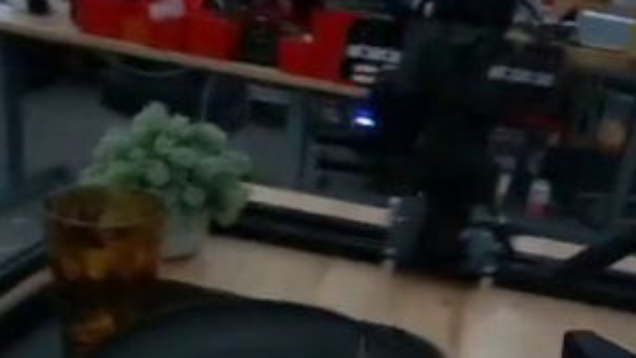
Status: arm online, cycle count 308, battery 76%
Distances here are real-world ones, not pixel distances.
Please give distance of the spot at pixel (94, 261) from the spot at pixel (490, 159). Around 37.8 cm
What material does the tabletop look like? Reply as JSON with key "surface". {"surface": "light wood"}
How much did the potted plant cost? I can't tell its price from the photo.
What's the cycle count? 308 cycles
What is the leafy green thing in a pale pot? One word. Plant
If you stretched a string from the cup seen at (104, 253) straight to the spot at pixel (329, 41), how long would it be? Around 169.6 cm
